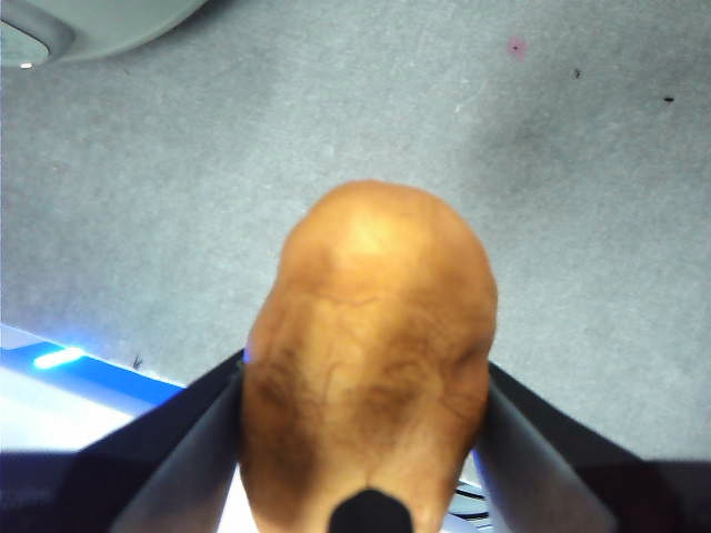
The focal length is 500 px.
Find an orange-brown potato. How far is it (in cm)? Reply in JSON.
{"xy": [371, 289], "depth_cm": 8.9}
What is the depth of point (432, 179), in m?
0.30
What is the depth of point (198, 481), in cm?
9.2
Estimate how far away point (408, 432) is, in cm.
8.8
